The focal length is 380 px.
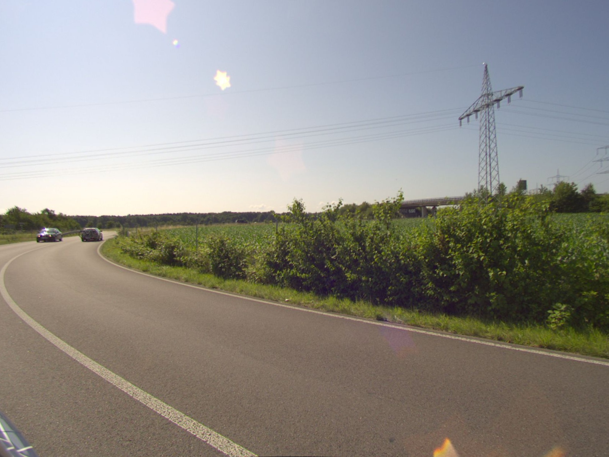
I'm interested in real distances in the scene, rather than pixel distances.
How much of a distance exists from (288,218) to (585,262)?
644 cm

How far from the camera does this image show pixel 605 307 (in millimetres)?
6125

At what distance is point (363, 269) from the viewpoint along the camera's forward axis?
27.8 ft

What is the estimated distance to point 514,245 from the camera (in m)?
7.06

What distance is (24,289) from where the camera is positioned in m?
10.1

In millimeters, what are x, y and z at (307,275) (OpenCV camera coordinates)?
(71, 1148, 9496)

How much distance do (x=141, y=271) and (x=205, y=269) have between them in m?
3.38

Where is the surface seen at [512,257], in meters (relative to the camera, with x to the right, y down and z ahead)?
(3.68, 0.49, 6.83)

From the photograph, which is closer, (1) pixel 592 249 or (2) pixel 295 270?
(1) pixel 592 249

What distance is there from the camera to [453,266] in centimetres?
750

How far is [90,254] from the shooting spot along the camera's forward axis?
24669mm

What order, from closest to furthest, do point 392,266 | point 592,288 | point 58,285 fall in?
point 592,288, point 392,266, point 58,285

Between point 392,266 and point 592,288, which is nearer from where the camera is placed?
point 592,288

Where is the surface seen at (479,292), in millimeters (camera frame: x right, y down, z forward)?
(3306, 1176, 7299)

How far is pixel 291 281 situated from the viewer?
10413 mm

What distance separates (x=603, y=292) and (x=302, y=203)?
6628 mm

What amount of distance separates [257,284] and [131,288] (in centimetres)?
356

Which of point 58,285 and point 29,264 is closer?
point 58,285

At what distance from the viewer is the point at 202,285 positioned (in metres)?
11.4

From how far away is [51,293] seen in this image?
9.44m

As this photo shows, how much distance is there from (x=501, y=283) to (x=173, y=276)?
404 inches

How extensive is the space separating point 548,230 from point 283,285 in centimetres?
632

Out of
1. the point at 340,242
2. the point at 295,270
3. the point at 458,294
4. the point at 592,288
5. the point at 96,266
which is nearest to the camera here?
the point at 592,288
